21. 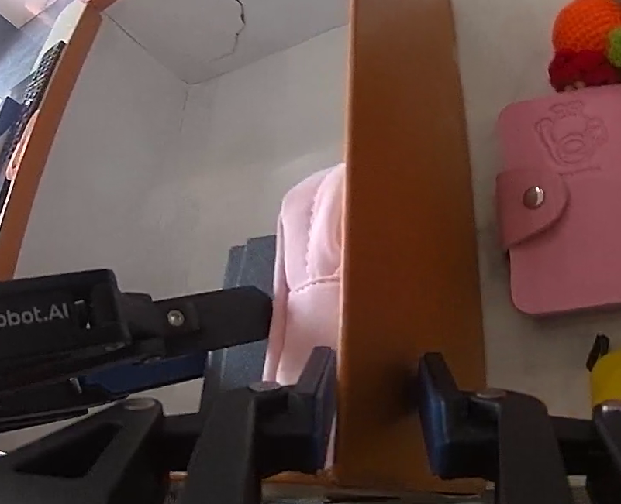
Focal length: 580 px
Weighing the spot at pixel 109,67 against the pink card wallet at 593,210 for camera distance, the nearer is the pink card wallet at 593,210.
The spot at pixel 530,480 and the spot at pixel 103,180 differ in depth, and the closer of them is the spot at pixel 530,480.
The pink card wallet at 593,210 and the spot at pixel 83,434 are 203 millimetres apart.
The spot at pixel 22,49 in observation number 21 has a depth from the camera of 2188 millimetres.
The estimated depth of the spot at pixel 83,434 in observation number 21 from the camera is 82 millimetres.
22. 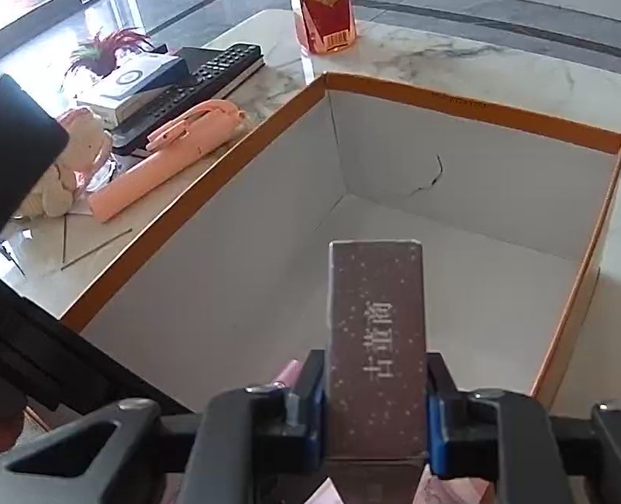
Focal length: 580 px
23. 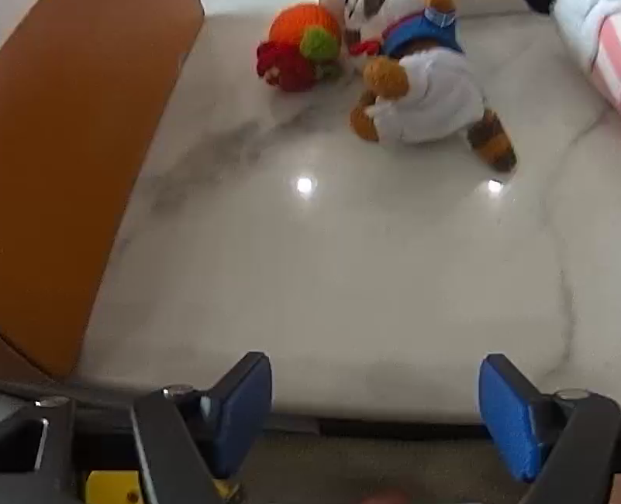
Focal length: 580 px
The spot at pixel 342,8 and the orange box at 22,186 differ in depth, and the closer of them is the orange box at 22,186.
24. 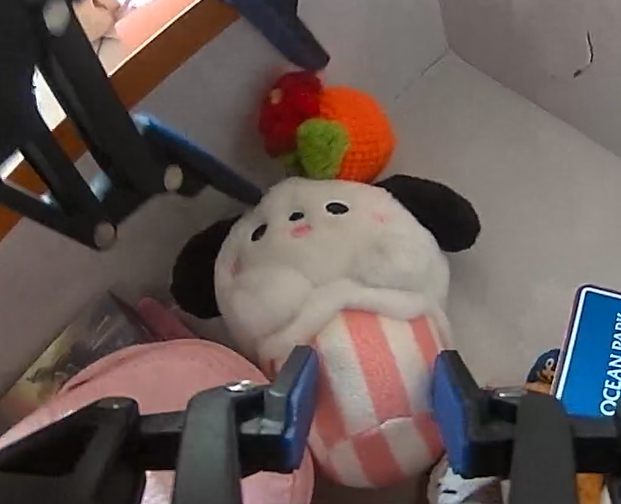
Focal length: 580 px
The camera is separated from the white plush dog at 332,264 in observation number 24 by 168 millimetres.
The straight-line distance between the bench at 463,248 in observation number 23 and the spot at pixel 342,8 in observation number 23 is 163 millimetres.
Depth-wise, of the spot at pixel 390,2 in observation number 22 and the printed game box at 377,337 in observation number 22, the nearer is the printed game box at 377,337 in observation number 22.
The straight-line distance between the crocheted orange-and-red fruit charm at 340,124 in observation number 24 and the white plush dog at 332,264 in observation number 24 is 63 millimetres.
